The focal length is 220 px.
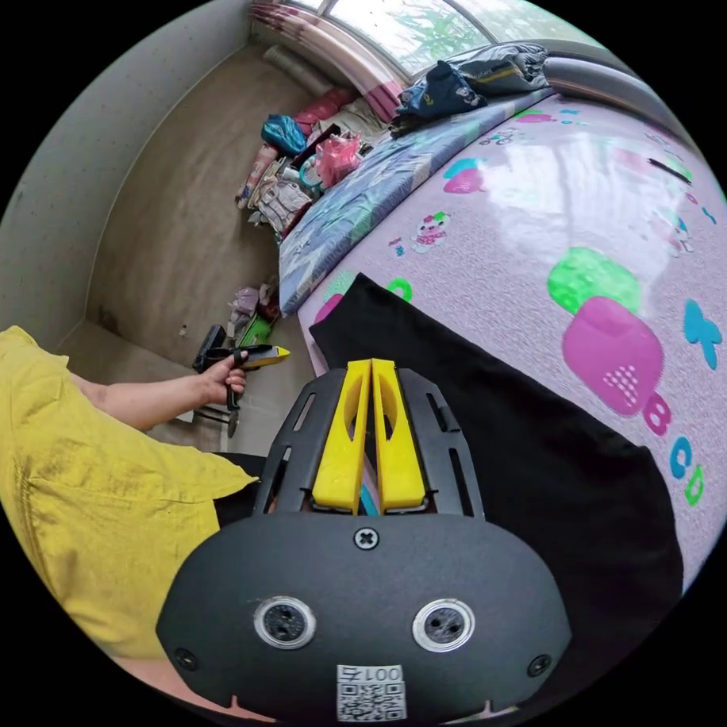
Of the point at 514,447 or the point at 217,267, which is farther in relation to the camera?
the point at 217,267

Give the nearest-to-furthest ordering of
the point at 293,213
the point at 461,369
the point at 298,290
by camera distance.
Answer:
the point at 461,369 < the point at 298,290 < the point at 293,213

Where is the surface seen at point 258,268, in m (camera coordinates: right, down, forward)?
(-1.428, -1.293, 2.683)

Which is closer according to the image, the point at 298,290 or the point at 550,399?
the point at 550,399

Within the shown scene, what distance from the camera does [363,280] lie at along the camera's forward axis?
0.489 metres

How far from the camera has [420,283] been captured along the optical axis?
1.298 ft

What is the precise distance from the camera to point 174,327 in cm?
269.5

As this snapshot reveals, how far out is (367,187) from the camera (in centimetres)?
70.6

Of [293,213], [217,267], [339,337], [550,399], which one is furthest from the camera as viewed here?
[217,267]

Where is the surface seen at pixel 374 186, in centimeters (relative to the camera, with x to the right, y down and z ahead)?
(4.0, -64.6, 66.4)

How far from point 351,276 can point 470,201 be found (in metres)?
0.358

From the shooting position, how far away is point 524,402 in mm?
208

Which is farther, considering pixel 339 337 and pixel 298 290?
pixel 298 290

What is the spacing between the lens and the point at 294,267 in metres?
0.814

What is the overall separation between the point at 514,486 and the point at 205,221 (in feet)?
11.220

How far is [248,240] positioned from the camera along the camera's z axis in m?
2.409

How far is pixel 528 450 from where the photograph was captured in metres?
0.186

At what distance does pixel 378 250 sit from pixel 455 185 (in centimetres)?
27.8

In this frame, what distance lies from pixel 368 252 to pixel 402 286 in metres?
0.227

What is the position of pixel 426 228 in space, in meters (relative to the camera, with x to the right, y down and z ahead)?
(0.146, -0.310, 0.449)

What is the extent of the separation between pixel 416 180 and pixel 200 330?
358.6 centimetres

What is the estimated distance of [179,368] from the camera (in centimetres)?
304.5

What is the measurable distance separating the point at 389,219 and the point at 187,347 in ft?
12.487
